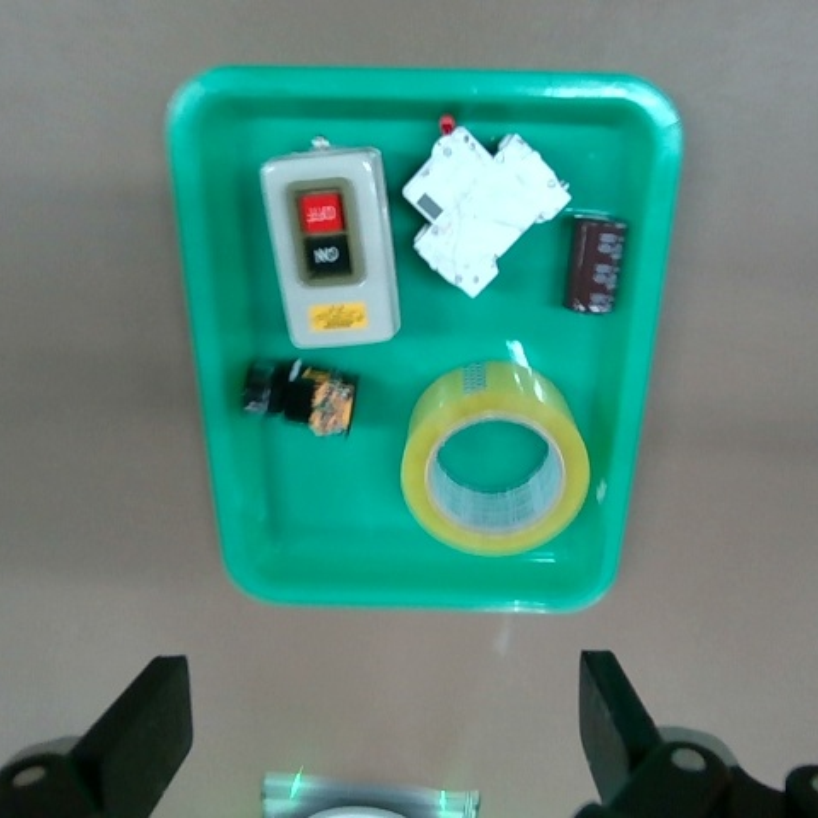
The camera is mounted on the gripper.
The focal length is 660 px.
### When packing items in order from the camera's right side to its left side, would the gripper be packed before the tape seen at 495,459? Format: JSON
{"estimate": "no"}

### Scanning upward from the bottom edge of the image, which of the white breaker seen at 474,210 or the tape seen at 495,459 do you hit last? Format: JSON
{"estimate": "the white breaker"}

